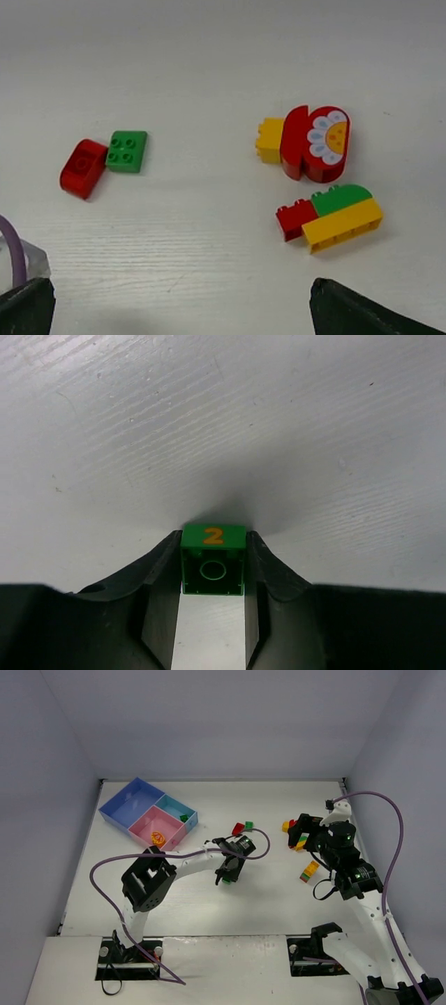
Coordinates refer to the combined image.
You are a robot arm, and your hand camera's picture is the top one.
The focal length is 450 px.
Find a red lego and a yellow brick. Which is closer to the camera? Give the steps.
Red lego: pixel (84, 168), depth: about 46.4 cm
Yellow brick: pixel (270, 140), depth: about 41.0 cm
Comparison: 41.0 < 46.4
Closer: yellow brick
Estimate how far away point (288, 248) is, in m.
0.41
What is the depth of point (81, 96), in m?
0.52
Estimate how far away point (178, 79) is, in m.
0.49
